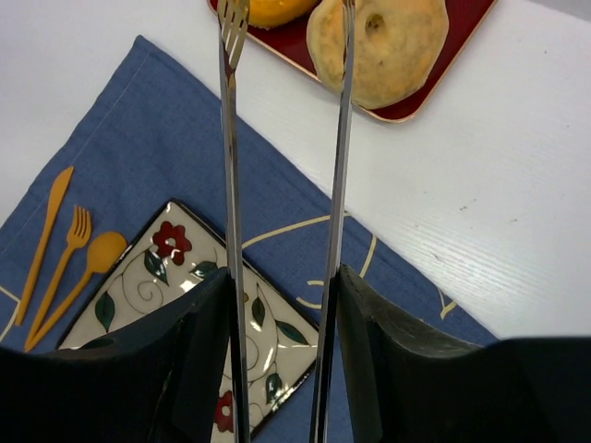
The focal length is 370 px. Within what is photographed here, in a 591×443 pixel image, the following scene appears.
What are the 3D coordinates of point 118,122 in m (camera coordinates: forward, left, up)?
(0.381, 0.188, 0.107)

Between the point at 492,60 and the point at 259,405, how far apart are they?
38.8cm

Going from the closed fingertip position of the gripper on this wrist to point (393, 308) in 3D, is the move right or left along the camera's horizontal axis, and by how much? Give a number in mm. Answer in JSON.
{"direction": "right", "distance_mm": 30}

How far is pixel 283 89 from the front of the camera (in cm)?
35.7

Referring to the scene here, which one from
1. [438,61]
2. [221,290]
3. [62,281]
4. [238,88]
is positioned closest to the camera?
[221,290]

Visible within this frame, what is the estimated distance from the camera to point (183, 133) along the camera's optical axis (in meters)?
0.369

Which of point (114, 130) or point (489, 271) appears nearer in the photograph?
point (489, 271)

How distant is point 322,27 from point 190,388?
266 mm

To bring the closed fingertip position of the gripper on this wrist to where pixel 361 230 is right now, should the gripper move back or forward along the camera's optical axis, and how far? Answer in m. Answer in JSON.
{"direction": "forward", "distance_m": 0.193}

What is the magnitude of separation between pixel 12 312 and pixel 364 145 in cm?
42.4

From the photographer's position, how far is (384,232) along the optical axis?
343 millimetres

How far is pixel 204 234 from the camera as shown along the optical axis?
35.5 centimetres

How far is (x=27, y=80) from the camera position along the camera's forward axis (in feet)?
1.318

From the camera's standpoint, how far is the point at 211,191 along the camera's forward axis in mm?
365

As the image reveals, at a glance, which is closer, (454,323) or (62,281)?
(454,323)

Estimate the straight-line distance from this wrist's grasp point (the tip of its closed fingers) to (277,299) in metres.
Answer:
0.199

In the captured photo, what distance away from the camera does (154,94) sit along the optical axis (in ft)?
1.223

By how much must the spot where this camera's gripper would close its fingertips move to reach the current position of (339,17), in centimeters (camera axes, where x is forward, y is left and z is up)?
(11.6, -3.6, 17.0)

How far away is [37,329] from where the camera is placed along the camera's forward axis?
1.301ft

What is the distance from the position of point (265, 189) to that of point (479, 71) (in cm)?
22.5

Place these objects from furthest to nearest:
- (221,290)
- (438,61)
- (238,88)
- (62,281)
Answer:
(62,281) > (238,88) > (438,61) > (221,290)

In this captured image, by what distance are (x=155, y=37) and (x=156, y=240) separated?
212 mm

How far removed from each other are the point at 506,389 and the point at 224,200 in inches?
13.59

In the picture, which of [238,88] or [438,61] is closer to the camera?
[438,61]

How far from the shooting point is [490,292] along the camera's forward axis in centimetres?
32.8

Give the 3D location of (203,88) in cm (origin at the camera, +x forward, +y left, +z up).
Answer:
(36.5, 9.4, 13.6)

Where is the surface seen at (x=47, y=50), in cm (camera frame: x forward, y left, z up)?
(39.8, 27.6, 19.2)
